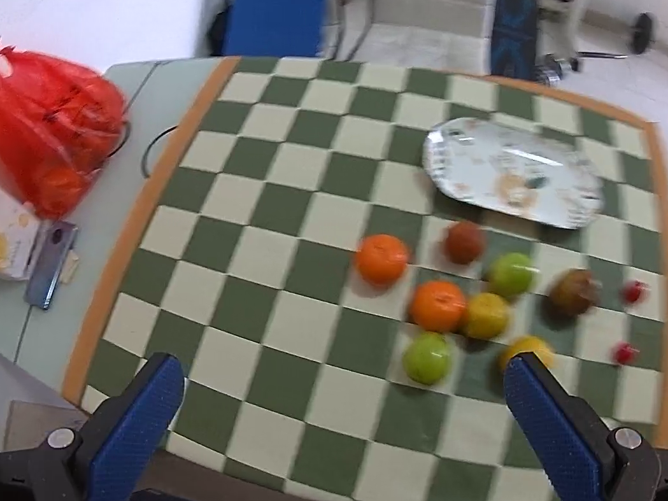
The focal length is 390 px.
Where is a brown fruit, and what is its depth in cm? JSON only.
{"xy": [465, 237], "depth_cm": 46.1}
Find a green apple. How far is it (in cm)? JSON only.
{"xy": [426, 358], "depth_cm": 41.2}
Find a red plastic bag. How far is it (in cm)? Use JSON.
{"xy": [51, 114], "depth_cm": 48.7}
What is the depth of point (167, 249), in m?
0.544
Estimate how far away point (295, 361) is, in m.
0.466
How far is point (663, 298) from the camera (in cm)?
44.9
